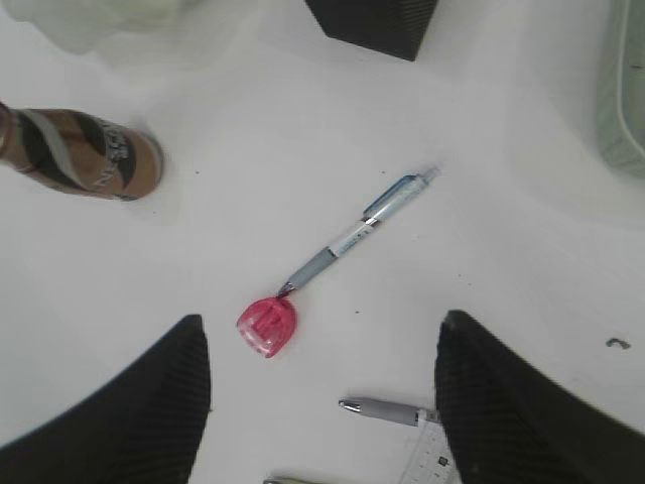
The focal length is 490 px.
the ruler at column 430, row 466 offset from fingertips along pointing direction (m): 0.132
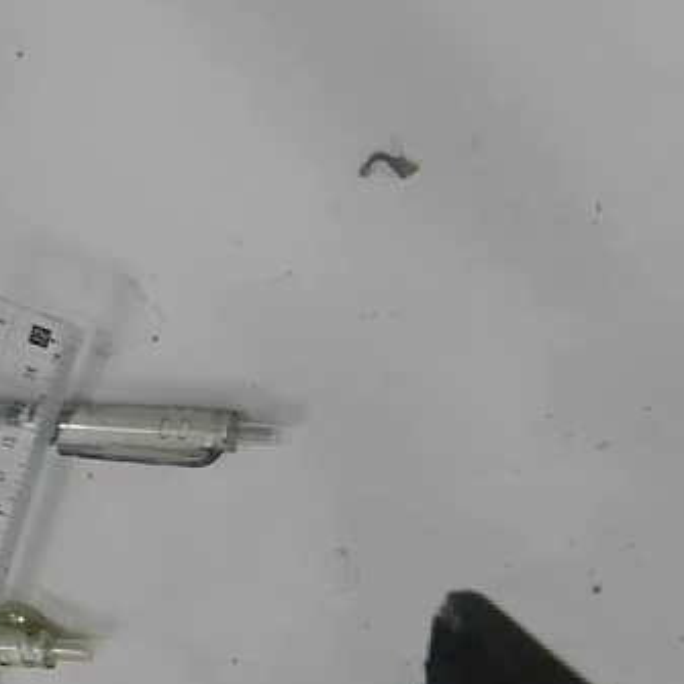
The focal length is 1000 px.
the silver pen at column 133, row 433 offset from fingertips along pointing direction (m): 0.136
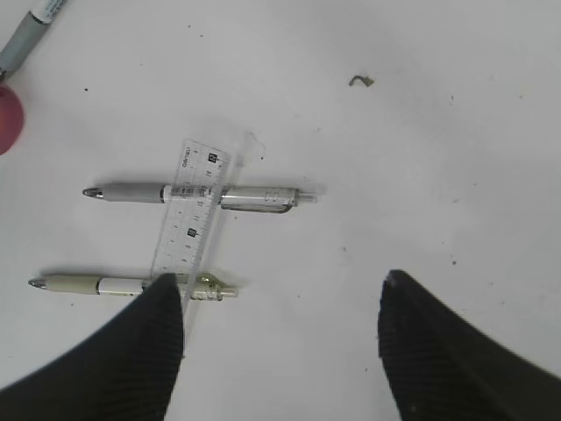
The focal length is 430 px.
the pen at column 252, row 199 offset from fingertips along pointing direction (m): 0.136
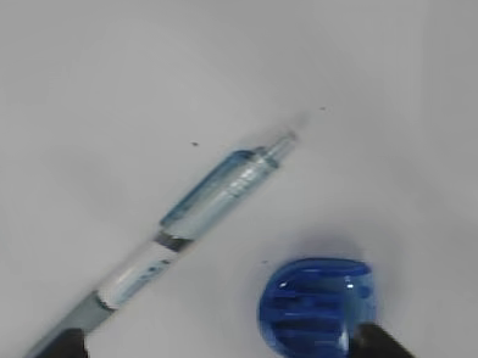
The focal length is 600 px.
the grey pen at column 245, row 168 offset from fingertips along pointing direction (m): 0.109
